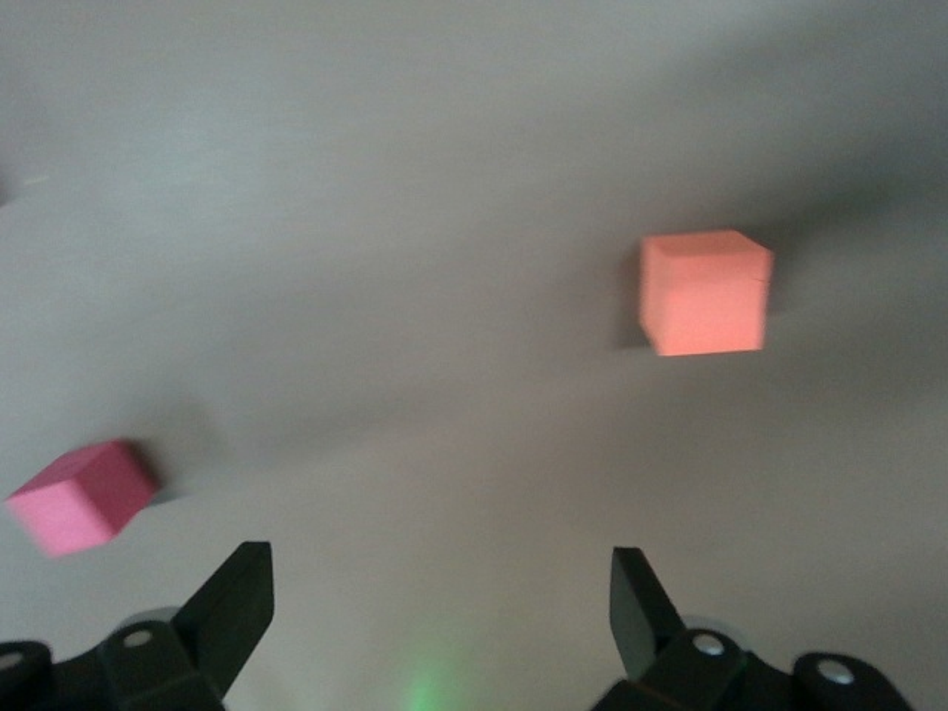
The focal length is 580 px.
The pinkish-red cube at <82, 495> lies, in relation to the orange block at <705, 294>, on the left side of it in the image.
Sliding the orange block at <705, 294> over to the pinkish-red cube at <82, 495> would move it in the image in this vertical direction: down.
